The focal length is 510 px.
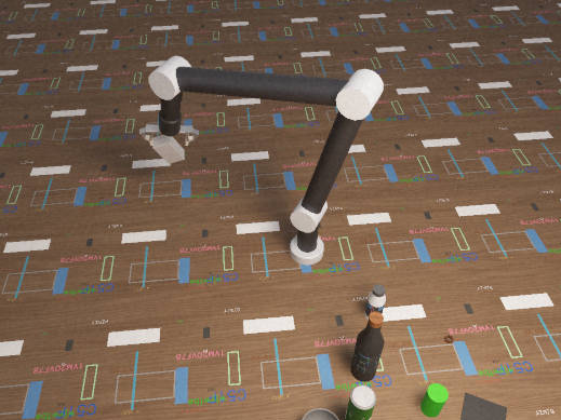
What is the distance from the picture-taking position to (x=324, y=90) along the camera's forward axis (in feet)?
3.44

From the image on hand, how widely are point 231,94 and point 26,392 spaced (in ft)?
2.78

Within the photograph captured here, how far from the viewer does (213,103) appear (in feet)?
6.65

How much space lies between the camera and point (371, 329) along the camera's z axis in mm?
1070

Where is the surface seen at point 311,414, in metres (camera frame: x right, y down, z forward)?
(0.069, 0.452, 1.119)

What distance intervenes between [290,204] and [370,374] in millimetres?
623

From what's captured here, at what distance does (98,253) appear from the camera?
1.48 m

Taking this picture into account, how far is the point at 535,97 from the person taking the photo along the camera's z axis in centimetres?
205.2

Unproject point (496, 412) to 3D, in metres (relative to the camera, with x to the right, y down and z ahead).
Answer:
(0.487, 0.458, 1.149)

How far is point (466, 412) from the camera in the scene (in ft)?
3.77

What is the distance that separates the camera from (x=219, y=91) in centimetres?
114.4

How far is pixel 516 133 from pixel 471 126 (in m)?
0.16

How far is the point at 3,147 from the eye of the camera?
1.82 meters

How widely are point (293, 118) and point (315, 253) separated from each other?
0.71 meters

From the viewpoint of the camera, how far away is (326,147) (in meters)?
1.16

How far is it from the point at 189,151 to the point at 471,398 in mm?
1186

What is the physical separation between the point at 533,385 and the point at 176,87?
42.74 inches

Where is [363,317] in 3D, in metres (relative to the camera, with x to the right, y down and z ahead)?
(0.217, 0.282, 1.326)
